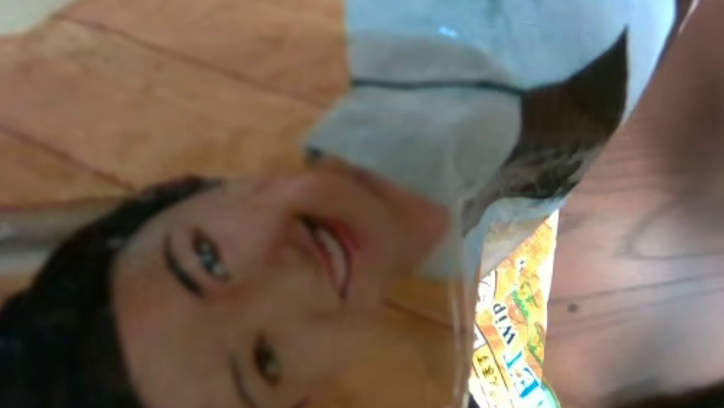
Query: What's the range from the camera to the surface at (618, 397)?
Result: 0.388 m
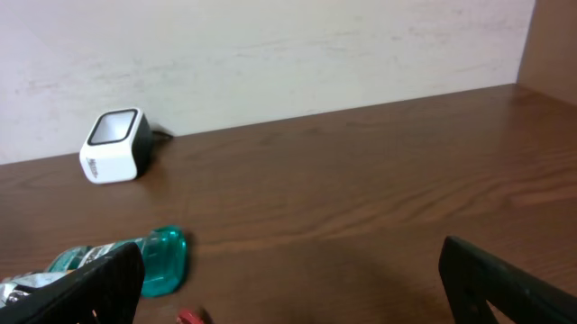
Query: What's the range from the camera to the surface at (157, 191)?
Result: 0.440 m
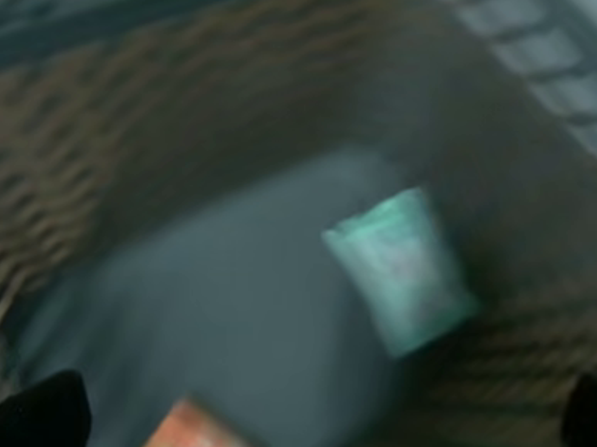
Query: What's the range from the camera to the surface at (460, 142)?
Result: 0.366 m
